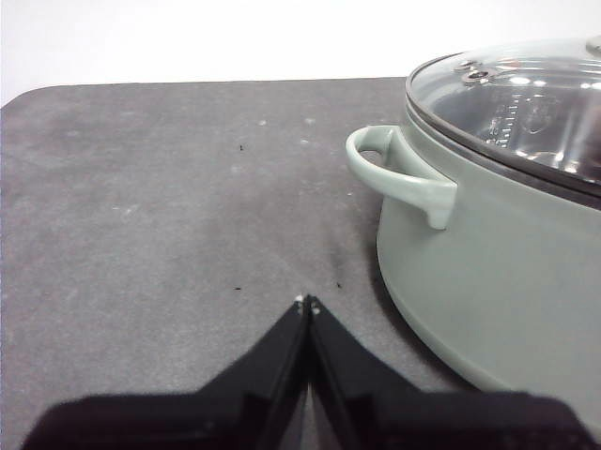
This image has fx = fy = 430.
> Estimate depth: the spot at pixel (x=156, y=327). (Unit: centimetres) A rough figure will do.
28
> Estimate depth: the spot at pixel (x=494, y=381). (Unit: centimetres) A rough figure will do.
21
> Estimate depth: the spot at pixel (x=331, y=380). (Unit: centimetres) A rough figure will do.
8
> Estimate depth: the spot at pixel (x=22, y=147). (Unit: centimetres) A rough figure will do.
50
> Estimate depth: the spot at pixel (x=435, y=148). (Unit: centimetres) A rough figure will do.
20
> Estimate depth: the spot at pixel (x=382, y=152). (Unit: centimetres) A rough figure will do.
25
